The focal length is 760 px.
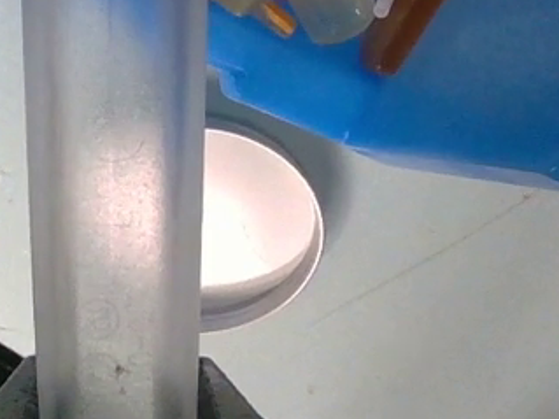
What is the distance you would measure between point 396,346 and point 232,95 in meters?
0.16

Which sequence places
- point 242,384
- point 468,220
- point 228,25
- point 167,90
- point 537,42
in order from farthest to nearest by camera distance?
1. point 242,384
2. point 468,220
3. point 228,25
4. point 537,42
5. point 167,90

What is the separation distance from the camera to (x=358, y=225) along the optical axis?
25.9 cm

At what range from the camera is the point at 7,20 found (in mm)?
207

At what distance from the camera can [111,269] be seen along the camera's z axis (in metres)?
0.11

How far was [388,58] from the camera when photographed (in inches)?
6.33

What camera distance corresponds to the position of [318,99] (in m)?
0.17

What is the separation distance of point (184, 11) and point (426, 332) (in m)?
0.21

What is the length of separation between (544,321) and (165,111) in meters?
0.22

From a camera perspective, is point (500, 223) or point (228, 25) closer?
point (228, 25)

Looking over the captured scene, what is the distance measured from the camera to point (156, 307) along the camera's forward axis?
0.11m

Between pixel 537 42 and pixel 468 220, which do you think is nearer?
pixel 537 42

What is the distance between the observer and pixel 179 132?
10.5 cm

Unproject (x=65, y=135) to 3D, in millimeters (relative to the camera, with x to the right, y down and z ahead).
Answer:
(-30, -10, 103)

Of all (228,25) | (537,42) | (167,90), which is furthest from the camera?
(228,25)

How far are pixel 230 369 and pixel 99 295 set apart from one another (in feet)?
0.65

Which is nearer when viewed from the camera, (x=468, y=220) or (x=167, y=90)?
(x=167, y=90)

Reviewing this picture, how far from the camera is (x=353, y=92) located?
0.17m

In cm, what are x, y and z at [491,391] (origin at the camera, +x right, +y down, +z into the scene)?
(8.2, 7.2, 31.4)

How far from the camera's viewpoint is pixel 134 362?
0.11 metres

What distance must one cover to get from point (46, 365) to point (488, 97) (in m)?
0.08

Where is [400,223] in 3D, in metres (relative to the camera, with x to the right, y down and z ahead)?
(0.038, 0.005, 0.260)

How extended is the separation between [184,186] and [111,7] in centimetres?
2.6
